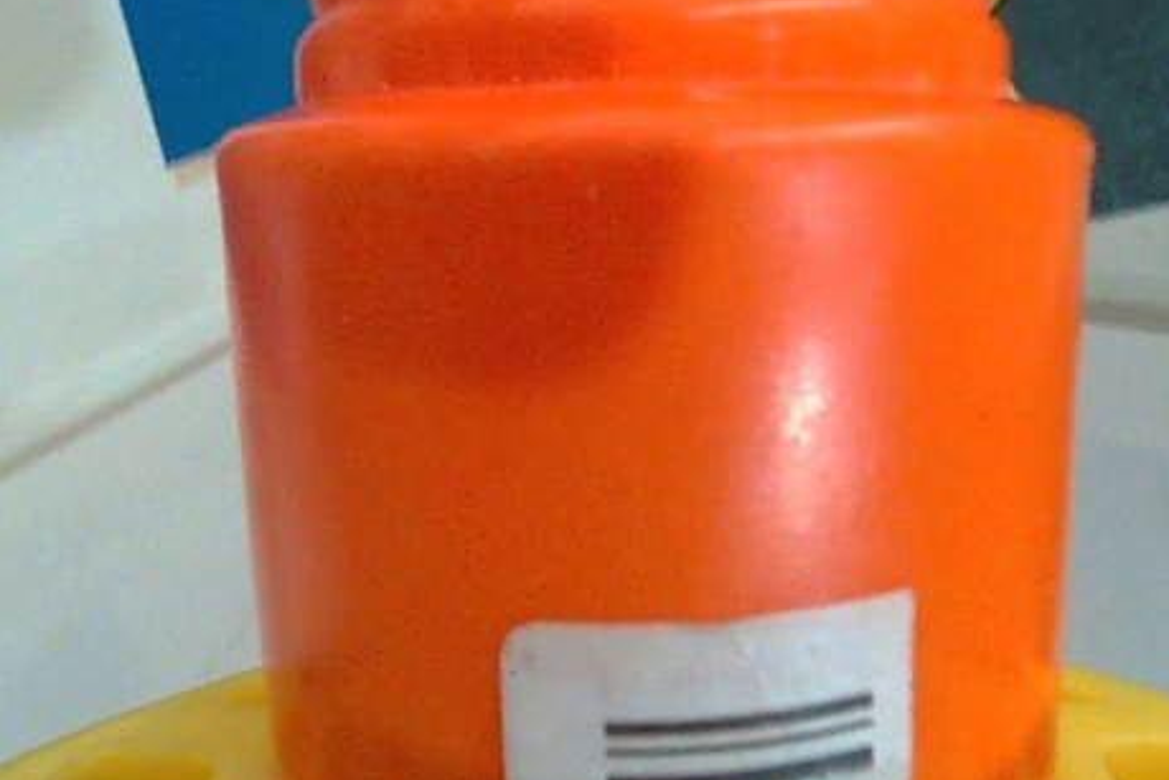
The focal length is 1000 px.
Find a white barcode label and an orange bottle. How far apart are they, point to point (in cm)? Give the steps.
White barcode label: pixel (712, 776), depth ~ 5.3 cm
Orange bottle: pixel (656, 235), depth ~ 4.8 cm
Gap in the image plane ~ 2.9 cm
Depth gap = 5.3 - 4.8 = 0.5 cm
Total distance = sqrt(gap in the image plane**2 + depth gap**2) = sqrt(2.9**2 + 0.5**2) = 2.9 cm
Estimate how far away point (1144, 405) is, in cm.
53.7
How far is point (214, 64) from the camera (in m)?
0.656
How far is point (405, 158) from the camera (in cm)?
5.0
